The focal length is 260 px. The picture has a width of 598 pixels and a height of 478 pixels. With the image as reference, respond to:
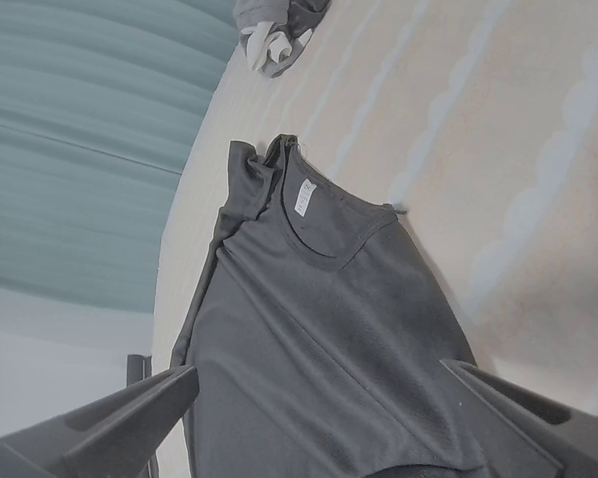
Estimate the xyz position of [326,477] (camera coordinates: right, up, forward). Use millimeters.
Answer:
(18, -164, 140)

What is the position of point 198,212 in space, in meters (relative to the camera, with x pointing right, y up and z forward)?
(-0.265, 0.069, 0.660)

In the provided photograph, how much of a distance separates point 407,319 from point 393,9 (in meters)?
0.266

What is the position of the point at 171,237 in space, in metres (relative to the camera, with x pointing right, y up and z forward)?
(-0.576, 0.005, 1.110)

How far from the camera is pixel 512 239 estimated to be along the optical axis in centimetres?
9.4

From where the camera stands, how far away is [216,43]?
1.227 metres

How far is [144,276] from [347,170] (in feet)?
8.142

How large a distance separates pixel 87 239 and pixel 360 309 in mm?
2332

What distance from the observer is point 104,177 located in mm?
1501

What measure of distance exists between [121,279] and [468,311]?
2639 millimetres

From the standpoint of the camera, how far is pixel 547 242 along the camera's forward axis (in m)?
0.081

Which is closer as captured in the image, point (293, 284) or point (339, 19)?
point (293, 284)

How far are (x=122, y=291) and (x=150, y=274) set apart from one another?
38.0cm

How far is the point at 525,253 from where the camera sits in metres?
0.088

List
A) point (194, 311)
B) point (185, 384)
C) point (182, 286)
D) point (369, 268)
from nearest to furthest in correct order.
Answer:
point (185, 384)
point (369, 268)
point (194, 311)
point (182, 286)

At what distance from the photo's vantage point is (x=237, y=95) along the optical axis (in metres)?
0.631

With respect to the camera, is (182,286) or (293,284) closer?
(293,284)

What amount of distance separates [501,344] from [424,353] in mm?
37

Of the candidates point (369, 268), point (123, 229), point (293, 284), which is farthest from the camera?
point (123, 229)

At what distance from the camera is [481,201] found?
109 mm

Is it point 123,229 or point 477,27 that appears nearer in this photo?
point 477,27

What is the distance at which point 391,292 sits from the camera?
0.140 m

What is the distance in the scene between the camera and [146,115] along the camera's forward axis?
136.6 cm
